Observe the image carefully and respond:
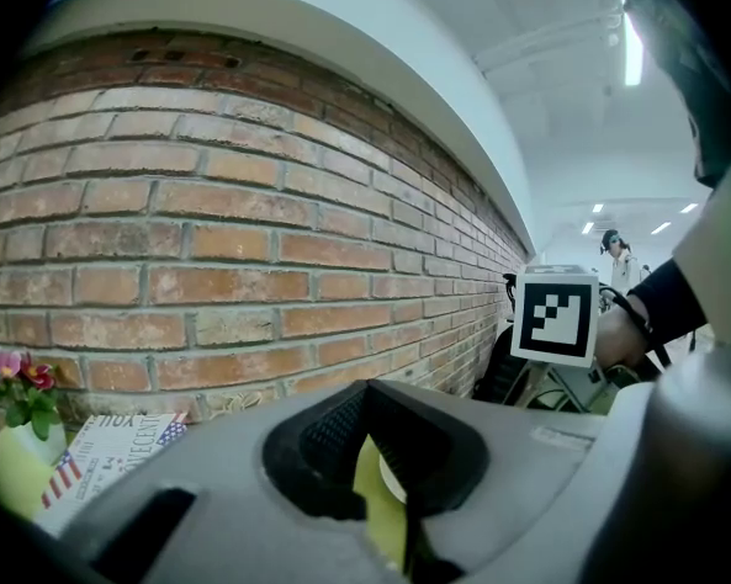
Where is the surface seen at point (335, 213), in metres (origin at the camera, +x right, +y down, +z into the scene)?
(-0.052, -0.140, 0.316)

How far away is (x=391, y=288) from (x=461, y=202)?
516 millimetres

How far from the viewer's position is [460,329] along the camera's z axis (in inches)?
25.85

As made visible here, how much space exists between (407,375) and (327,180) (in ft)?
1.601

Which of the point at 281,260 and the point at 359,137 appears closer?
the point at 281,260

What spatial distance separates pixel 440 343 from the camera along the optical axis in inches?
22.23

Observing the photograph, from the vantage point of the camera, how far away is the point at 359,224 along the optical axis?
34.8cm

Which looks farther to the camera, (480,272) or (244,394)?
(480,272)

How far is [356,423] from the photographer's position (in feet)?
0.299

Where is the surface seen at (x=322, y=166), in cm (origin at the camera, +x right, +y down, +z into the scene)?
(-7.6, -22.5, 29.2)

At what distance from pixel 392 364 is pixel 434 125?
2.158 feet

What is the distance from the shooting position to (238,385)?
0.740ft

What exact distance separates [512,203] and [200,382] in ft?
4.375

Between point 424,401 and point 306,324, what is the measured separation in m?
0.246

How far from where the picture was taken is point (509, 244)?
1.231m

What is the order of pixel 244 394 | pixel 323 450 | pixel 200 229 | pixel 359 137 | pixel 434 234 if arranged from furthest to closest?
pixel 434 234 > pixel 359 137 > pixel 244 394 > pixel 200 229 > pixel 323 450

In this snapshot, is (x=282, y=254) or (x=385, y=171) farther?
(x=385, y=171)

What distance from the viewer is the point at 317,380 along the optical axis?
307 millimetres

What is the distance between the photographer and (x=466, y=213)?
66.8cm

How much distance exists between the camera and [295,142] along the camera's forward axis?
0.256 metres

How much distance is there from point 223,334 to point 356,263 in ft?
0.821

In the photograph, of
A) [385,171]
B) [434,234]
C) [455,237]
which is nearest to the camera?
[385,171]

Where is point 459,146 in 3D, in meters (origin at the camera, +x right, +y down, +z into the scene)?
(0.305, -0.471, 0.475)
